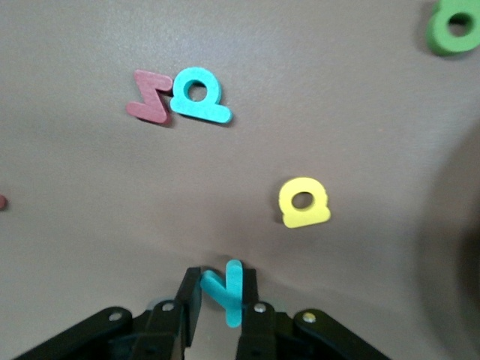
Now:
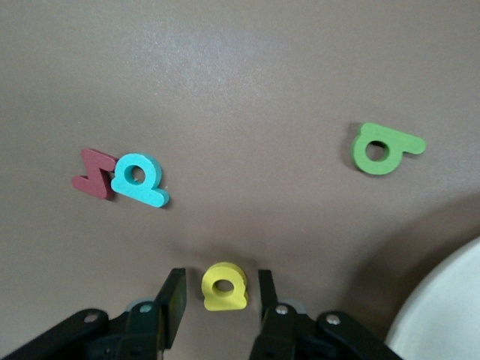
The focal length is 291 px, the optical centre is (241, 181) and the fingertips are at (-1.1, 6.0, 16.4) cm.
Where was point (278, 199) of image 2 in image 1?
[350, 101]
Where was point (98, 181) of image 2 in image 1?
[155, 104]
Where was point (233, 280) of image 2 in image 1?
[314, 190]
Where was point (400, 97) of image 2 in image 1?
out of view
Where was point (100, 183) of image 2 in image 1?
[158, 105]
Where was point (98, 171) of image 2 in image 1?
[154, 92]
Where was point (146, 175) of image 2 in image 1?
[208, 88]
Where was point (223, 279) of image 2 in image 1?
[302, 192]
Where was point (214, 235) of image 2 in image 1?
[285, 149]
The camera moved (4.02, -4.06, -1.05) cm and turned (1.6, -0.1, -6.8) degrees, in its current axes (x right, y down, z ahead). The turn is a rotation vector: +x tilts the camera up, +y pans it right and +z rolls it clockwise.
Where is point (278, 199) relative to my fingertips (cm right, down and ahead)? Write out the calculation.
In image 1: (350, 101)
Lens distortion: small
Corrected for the turn = (350, 101) rotated by (-1.6, 0.1, 6.8) degrees = (358, 123)
Disparity in x = 358 − 278 = 80 px
Pixels from centre = 358 − 241 = 117 px
Depth = (focal length × move right − pixels from centre × move ahead) / disparity = (291 × 4.02 − 117 × (-1.05)) / 80 = (1169.82 − (-122.85)) / 80 = 1292.67 / 80 = 16.2 cm
Right of the camera = (x − centre x) × depth / focal length = (278 − 241) × 16.2 / 291 = 2.1 cm
Down from the camera = (y − centre y) × depth / focal length = (199 − 181) × 16.2 / 291 = 1.0 cm
From the fingertips = (right, down, depth) − fingertips = (2.1, 1.0, 16.2) − (-1.1, 6.0, 16.4) = (3.2, -5.0, -0.2) cm
Would the fingertips close on that exact spot? no
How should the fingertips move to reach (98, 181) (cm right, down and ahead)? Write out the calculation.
In image 1: (155, 104)
Lens distortion: small
Corrected for the turn = (155, 104) rotated by (-1.6, 0.1, 6.8) degrees = (165, 103)
Disparity in y = 103 − 181 = -78 px
Pixels from centre = 103 − 181 = -78 px
Depth = (focal length × move down − pixels from centre × move ahead) / disparity = (291 × (-4.06) − (-78) × (-1.05)) / (-78) = (-1181.46 − 81.9) / (-78) = -1263.36 / (-78) = 16.2 cm
Right of the camera = (x − centre x) × depth / focal length = (98 − 241) × 16.2 / 291 = -8.0 cm
Down from the camera = (y − centre y) × depth / focal length = (181 − 181) × 16.2 / 291 = 0.0 cm
From the fingertips = (right, down, depth) − fingertips = (-8.0, 0.0, 16.2) − (-1.1, 6.0, 16.4) = (-6.9, -6.0, -0.2) cm
Would the fingertips close on that exact spot? no
